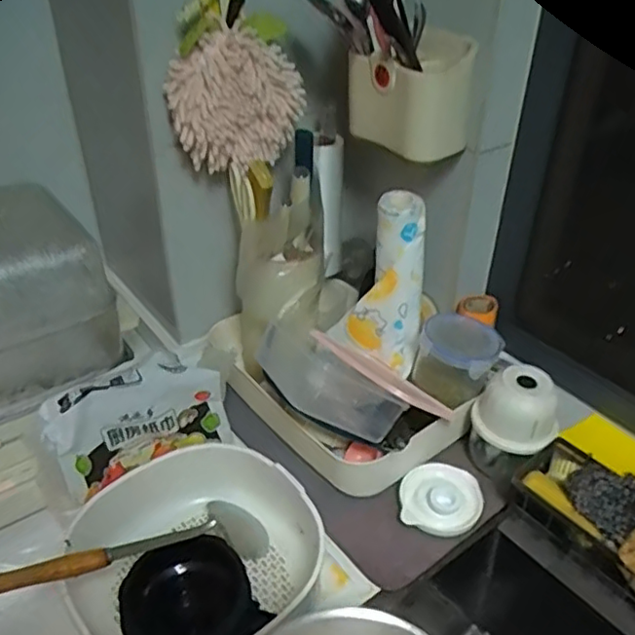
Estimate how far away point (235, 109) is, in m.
0.728
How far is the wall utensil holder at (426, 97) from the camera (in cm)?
74.1
